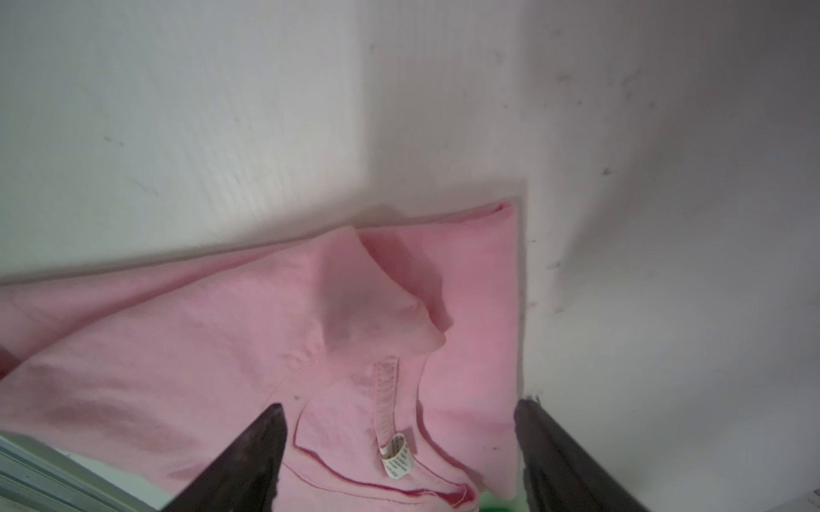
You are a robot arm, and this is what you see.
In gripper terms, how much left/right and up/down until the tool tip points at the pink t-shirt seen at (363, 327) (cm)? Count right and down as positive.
(-1.6, -1.5)
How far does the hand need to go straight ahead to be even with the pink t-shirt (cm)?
2.3
